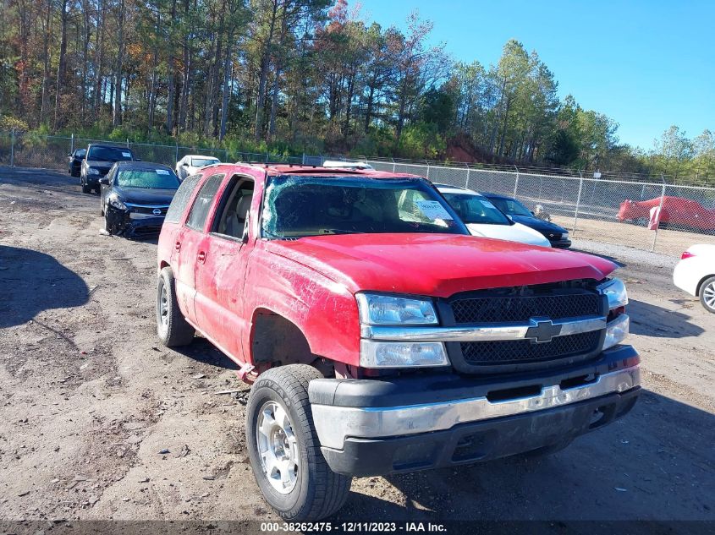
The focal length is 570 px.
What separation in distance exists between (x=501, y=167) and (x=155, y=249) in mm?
52848

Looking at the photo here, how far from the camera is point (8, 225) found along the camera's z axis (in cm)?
1331

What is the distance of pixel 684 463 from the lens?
4141 millimetres

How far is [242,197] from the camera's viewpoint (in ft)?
14.7

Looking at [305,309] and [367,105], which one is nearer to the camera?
[305,309]

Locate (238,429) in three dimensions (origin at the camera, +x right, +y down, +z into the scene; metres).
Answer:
(-0.90, 1.22, 4.26)

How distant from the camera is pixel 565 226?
23594 millimetres

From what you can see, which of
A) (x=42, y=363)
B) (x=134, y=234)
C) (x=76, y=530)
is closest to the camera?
(x=76, y=530)

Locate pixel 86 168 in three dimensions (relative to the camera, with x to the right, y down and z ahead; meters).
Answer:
(-10.35, -3.78, 21.64)

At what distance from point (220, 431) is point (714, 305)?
29.1 ft

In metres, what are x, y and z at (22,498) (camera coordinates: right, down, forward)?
(-1.95, 1.34, 3.29)

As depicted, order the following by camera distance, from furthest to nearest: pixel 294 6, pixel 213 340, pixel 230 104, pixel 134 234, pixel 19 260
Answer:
pixel 230 104 > pixel 294 6 > pixel 134 234 > pixel 19 260 > pixel 213 340

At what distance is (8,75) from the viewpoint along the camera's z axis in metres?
52.1

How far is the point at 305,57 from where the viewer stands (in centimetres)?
4294

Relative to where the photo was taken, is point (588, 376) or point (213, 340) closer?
point (588, 376)

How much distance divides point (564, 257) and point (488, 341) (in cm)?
97

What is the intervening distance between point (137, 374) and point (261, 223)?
232cm

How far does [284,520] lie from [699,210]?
26.0 metres

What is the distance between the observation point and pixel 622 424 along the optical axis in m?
4.72

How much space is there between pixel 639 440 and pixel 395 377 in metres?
2.78

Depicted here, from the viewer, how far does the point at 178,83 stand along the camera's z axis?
5931cm

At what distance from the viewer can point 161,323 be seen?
603cm

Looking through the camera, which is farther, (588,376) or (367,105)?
(367,105)
